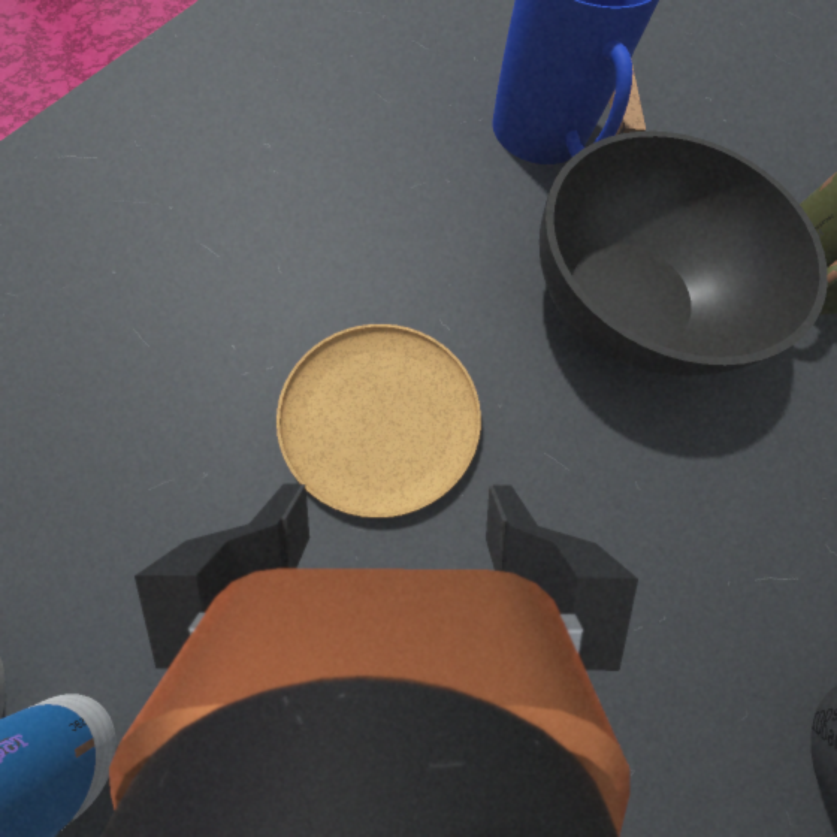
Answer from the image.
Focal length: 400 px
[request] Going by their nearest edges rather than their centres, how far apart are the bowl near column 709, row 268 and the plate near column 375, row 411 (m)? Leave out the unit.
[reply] 0.07
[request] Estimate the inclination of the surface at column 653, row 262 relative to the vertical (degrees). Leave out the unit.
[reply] 89
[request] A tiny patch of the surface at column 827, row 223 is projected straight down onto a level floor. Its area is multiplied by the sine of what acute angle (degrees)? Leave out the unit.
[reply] 1
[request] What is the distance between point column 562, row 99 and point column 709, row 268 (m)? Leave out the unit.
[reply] 0.17
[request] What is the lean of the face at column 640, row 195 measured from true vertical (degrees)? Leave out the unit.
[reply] 36
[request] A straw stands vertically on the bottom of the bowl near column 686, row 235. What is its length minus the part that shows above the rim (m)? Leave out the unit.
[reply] 0.06
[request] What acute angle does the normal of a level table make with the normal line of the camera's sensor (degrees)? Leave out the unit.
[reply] 18
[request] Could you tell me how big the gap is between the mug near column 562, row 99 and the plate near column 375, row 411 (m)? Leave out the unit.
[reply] 0.19
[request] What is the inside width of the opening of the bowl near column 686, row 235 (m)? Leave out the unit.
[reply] 0.17
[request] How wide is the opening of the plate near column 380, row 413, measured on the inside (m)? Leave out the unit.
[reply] 0.13
